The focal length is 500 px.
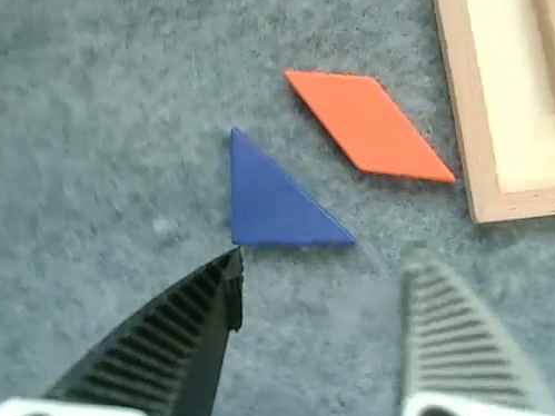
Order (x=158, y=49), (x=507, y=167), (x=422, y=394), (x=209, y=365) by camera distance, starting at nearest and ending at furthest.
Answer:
(x=422, y=394)
(x=209, y=365)
(x=507, y=167)
(x=158, y=49)

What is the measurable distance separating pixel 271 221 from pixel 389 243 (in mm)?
44

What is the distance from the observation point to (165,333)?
99mm

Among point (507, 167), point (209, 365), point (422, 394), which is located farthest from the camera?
point (507, 167)

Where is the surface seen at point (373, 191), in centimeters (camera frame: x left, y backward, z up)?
(-3.6, -19.0, 0.6)

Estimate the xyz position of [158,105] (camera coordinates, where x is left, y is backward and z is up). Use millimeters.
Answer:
(49, -204, 42)

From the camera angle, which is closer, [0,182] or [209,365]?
[209,365]

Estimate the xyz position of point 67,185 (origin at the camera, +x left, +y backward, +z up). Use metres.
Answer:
(0.089, -0.209, 0.010)

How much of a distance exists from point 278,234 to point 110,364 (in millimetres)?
102

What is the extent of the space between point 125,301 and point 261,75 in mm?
106

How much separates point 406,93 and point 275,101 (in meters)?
0.050

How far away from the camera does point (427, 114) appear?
0.188 m

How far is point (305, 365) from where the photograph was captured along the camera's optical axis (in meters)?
0.192

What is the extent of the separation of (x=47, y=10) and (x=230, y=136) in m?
0.102

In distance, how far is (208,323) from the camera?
0.105m

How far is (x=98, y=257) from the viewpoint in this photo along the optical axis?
0.671 ft

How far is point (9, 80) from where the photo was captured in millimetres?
216

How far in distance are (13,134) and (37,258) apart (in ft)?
0.181

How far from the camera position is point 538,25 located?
7.14 inches

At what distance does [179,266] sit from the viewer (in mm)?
199

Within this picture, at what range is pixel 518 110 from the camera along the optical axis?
18.1cm

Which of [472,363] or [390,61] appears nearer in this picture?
[472,363]
